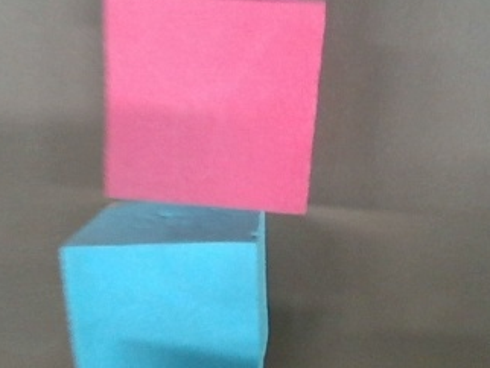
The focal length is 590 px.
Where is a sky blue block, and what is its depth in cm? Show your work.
Position in the image: (163, 280)
Edges: (67, 307), (265, 307)
Apparent span = 265 - 67 = 198 px
True span ≈ 5.9 cm
Distance from the camera = focal length * true span / apparent span = 590 * 5.9 / 198 = 17.6 cm
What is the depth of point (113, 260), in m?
0.169
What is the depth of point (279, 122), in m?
0.159
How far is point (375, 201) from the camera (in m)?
0.223
